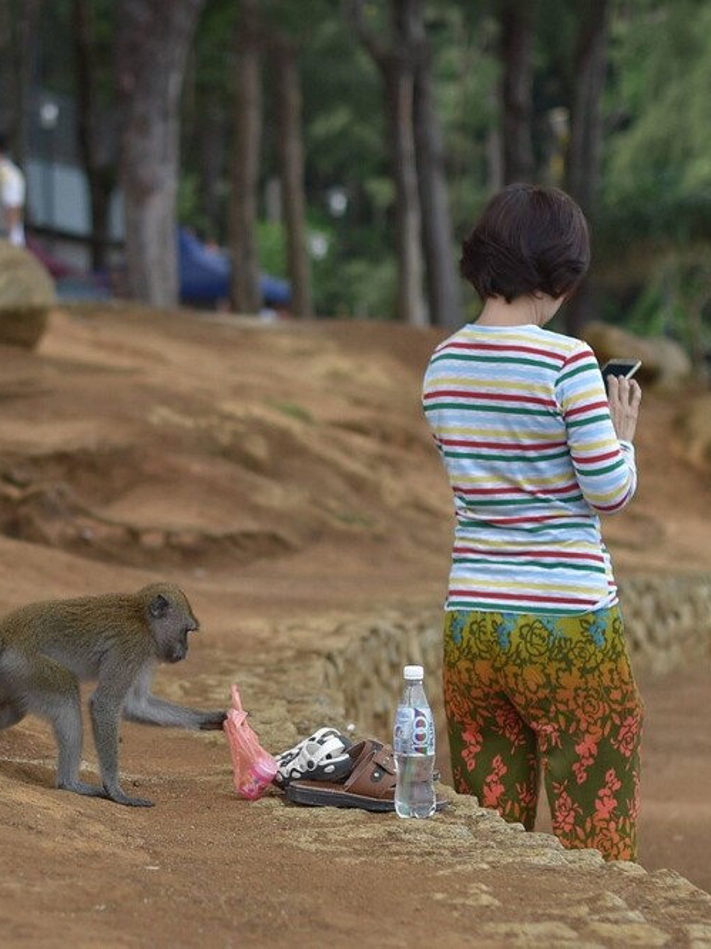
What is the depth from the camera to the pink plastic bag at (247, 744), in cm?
562.1
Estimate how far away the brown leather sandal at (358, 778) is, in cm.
539.1
